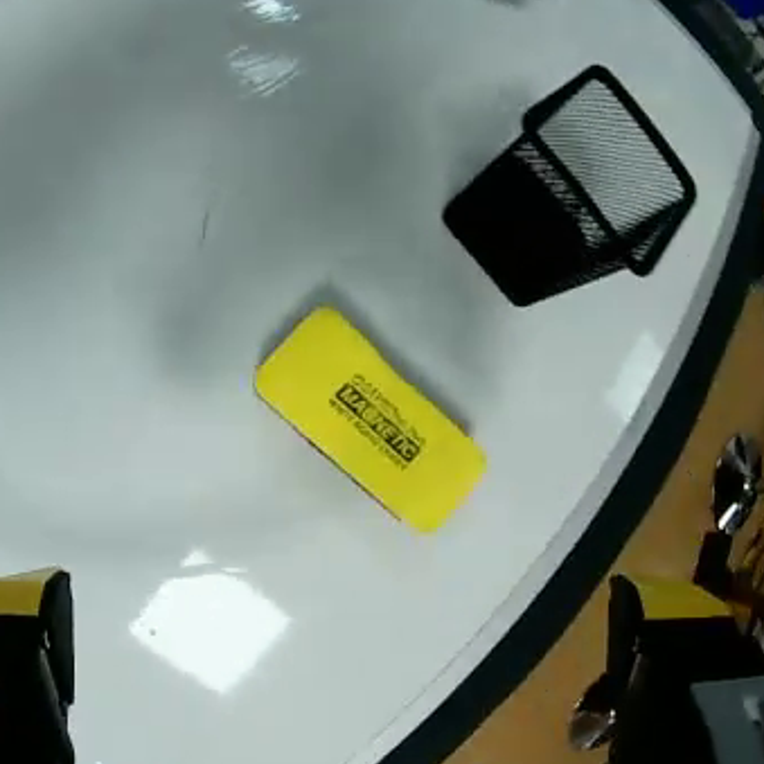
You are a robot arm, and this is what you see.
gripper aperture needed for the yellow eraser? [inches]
The real-world width of the yellow eraser is close to 2 in.
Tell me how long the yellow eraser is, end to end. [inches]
The real-world length of the yellow eraser comes to approximately 4 in.
